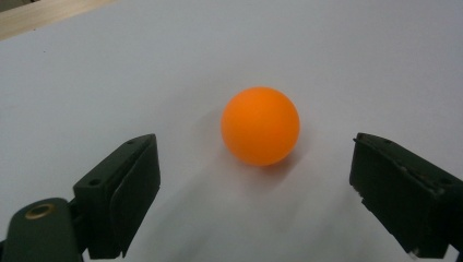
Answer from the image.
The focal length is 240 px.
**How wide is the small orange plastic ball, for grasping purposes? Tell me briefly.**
Close to 38 mm.

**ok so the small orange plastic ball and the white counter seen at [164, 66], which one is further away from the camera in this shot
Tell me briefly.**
the white counter

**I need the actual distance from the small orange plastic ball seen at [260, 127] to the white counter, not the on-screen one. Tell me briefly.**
It comes to 106 mm.

